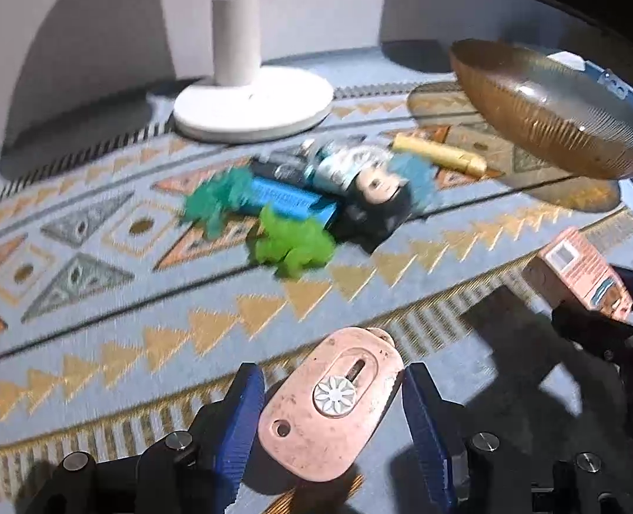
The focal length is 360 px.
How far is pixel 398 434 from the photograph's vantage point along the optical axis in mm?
143

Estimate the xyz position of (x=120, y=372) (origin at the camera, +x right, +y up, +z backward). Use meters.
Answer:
(-0.100, -0.057, -0.157)

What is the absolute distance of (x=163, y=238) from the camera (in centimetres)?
21.9

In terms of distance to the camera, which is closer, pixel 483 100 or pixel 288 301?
pixel 288 301

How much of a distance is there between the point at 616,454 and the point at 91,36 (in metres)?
0.566

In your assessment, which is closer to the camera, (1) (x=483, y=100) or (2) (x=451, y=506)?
(2) (x=451, y=506)

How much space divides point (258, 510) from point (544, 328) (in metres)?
0.181

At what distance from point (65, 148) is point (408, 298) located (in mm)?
362

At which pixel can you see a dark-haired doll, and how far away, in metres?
[375, 192], 0.197 metres

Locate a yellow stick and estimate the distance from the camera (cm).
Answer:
(443, 157), 27.6 cm

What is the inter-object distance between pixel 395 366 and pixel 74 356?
0.166 metres

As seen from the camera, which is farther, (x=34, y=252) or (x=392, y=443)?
(x=34, y=252)

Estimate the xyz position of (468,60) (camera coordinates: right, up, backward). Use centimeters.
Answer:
(17.7, 23.8, -35.9)

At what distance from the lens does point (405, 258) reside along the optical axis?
21.2 cm

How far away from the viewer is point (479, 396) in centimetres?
15.4

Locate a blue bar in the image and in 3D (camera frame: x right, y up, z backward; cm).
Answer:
(287, 198), at (-1.8, 3.7, -22.7)

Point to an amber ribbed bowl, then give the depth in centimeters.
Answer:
(558, 125), 22.5 centimeters

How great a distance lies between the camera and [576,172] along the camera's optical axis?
26.6 centimetres

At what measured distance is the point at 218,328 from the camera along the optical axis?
6.97 inches

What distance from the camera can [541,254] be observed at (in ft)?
0.485

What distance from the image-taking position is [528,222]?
242mm

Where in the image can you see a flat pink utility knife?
[331,413]
